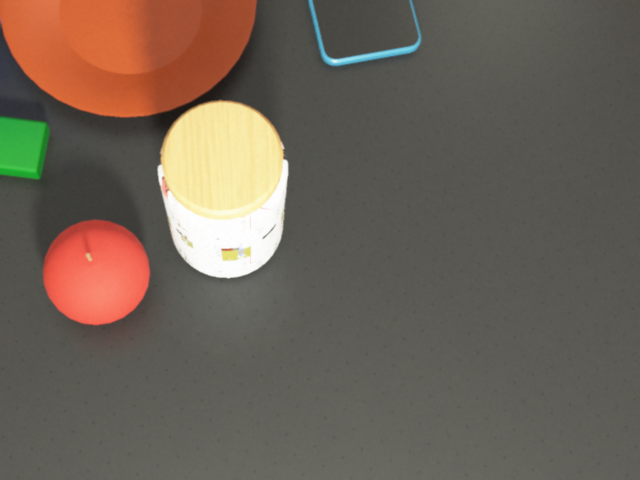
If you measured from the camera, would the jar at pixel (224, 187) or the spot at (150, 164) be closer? the jar at pixel (224, 187)
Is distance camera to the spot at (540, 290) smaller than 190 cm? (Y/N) Y
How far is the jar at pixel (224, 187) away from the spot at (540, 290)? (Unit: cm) roughly 26.0 cm
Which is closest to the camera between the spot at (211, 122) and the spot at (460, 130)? the spot at (211, 122)
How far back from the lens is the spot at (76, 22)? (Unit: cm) roughly 83.8 cm
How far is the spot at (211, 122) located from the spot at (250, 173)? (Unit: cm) roughly 3.9 cm
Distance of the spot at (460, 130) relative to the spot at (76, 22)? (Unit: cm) roughly 29.0 cm
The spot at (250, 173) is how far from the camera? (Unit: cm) roughly 67.0 cm
